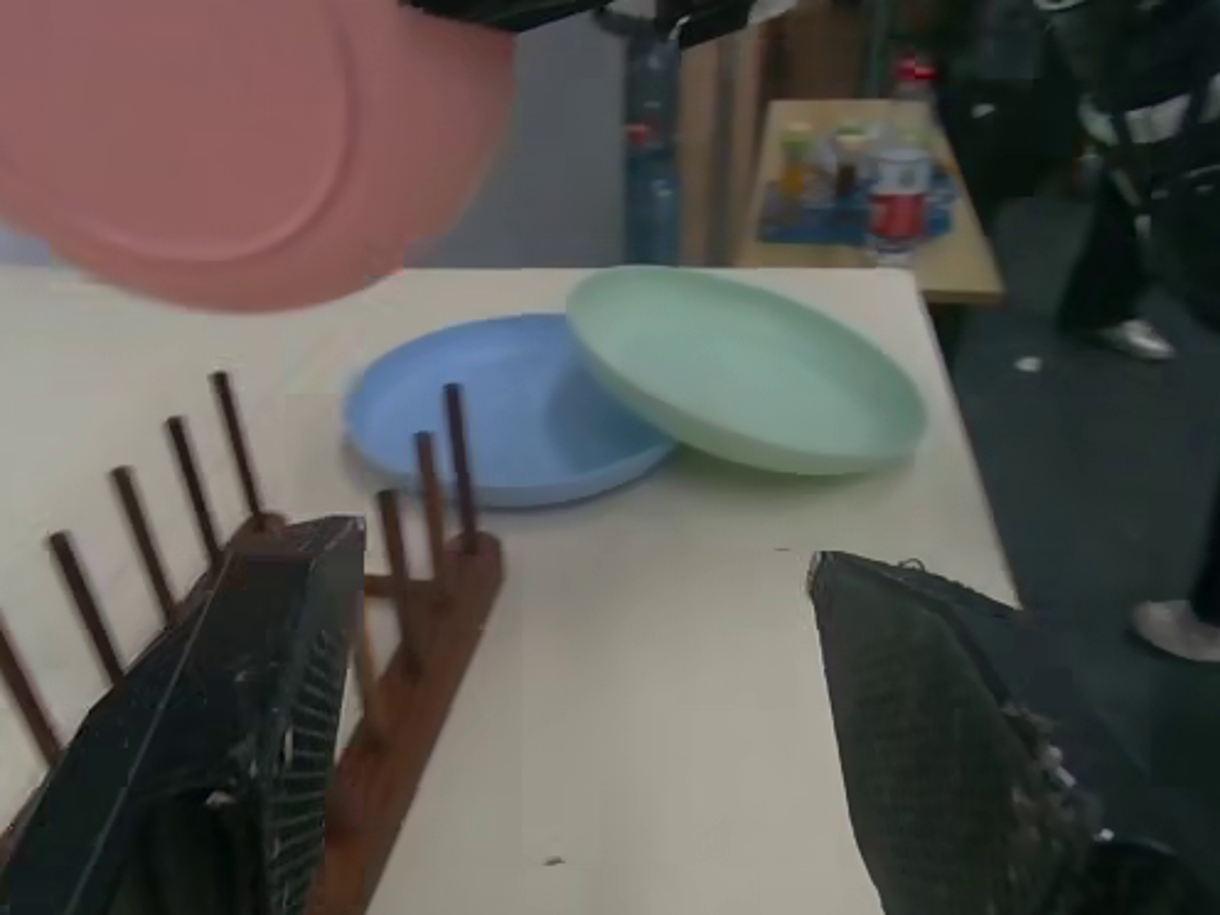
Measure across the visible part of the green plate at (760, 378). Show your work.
Physical size ~ 18.3 cm
Edge pixels: (569, 315), (922, 433)
Size in the image = sqrt((922 - 569)**2 + (433 - 315)**2) = 372 px
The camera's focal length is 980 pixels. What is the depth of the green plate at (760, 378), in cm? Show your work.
Depth = focal length * physical size / size in the image = 980 * 18.3 / 372 = 48.2 cm
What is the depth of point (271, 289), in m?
0.269
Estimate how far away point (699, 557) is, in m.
0.403
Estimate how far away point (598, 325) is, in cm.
51.6
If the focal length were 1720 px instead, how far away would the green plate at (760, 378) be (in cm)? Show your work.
Depth = focal length * physical size / size in the image = 1720 * 18.3 / 372 = 84.6 cm
